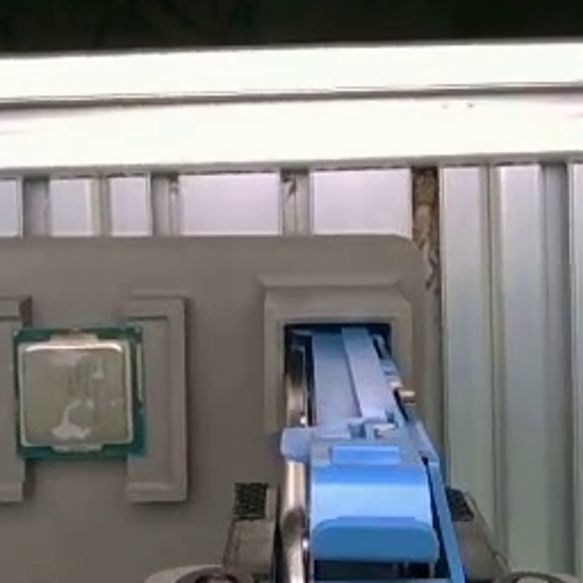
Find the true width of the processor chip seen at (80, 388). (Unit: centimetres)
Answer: 3.6cm
